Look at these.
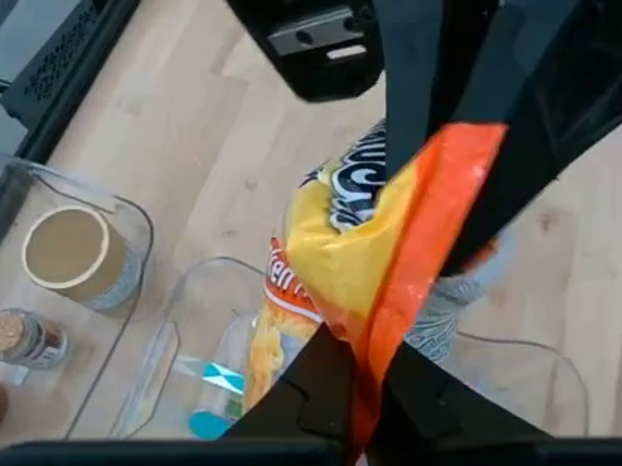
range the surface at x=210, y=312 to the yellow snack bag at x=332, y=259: 333 mm
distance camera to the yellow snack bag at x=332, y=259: 90 mm
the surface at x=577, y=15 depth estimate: 89 mm
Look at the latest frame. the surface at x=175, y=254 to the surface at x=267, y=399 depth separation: 358 mm
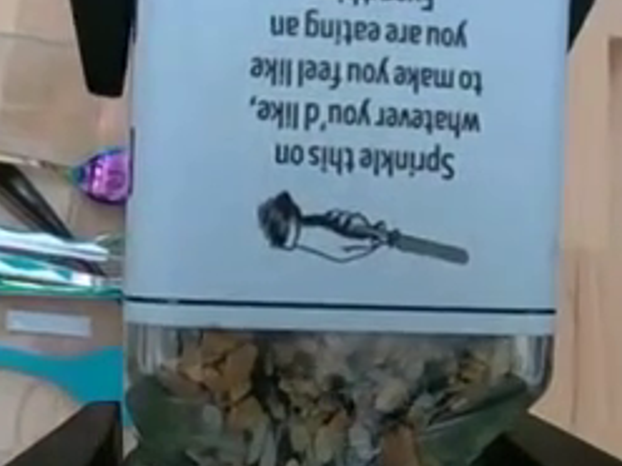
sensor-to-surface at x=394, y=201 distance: 77 mm
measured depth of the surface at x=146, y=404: 78 mm
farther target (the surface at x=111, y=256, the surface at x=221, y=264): The surface at x=111, y=256
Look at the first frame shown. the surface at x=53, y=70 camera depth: 857 mm
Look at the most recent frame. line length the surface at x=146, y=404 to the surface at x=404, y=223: 30 mm
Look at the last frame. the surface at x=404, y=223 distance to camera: 77 mm
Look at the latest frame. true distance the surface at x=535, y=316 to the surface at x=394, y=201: 18 mm
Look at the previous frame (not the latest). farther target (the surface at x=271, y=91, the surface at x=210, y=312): The surface at x=271, y=91
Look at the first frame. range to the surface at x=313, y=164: 455 mm
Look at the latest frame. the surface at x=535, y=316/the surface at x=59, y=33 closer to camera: The surface at x=535, y=316
